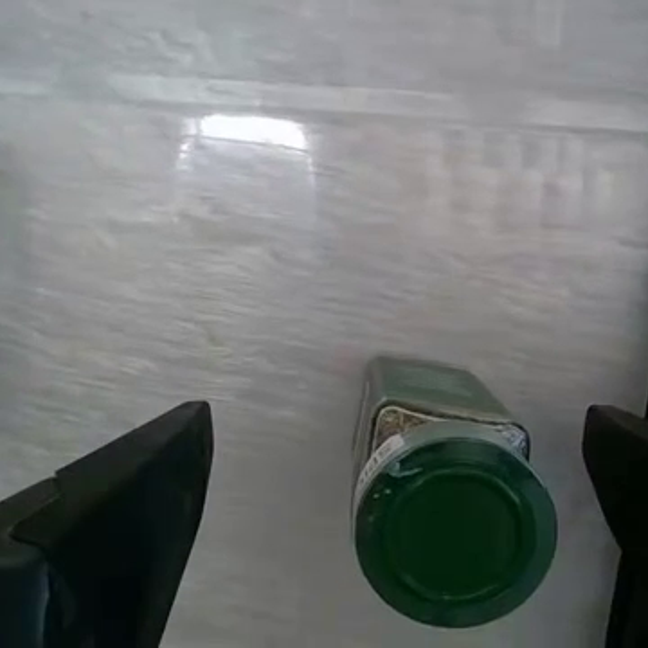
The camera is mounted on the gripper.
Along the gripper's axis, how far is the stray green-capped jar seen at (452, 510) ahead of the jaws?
Around 0.3 inches forward.
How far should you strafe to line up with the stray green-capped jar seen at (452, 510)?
Probably 0.5 inches right.
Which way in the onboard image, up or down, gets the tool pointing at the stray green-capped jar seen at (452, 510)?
It has to go down to point at the stray green-capped jar seen at (452, 510).
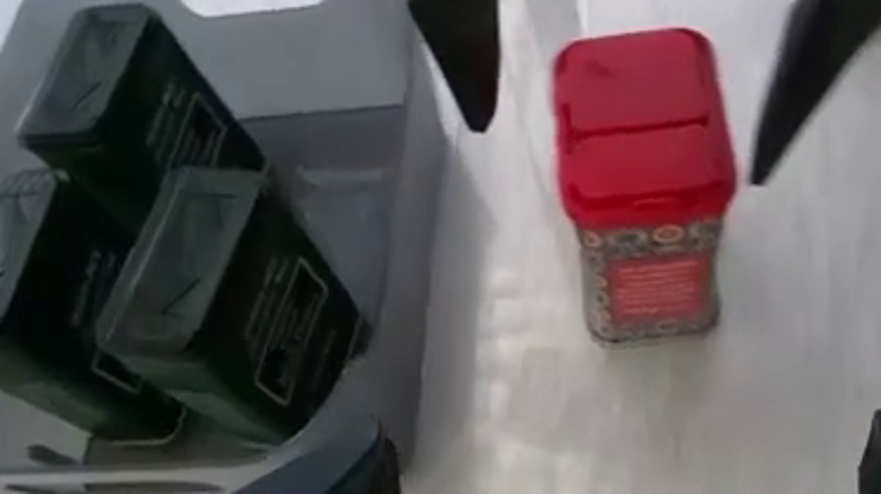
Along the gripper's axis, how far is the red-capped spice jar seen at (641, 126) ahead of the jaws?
Around 4.2 inches forward.
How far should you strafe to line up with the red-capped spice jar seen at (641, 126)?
Probably 0.5 inches right.
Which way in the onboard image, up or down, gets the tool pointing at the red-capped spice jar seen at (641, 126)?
It has to go up to point at the red-capped spice jar seen at (641, 126).
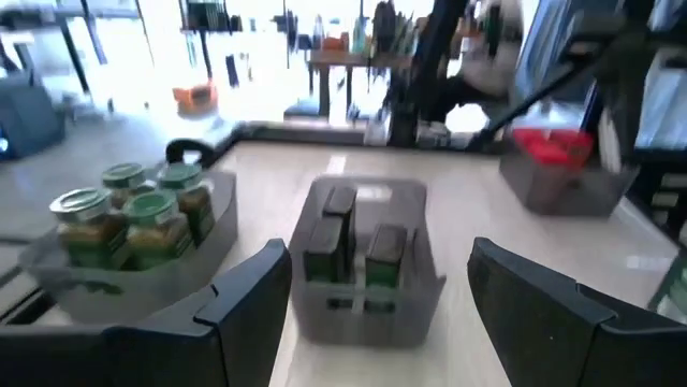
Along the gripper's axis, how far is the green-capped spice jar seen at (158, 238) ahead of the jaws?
Around 9.6 inches forward.
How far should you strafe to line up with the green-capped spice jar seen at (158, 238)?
Probably 8.6 inches left.
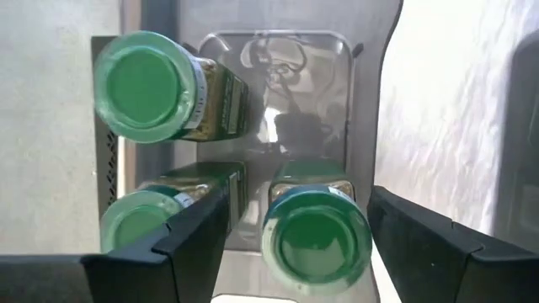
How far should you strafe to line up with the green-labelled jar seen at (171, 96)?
Probably 1.9 inches left.
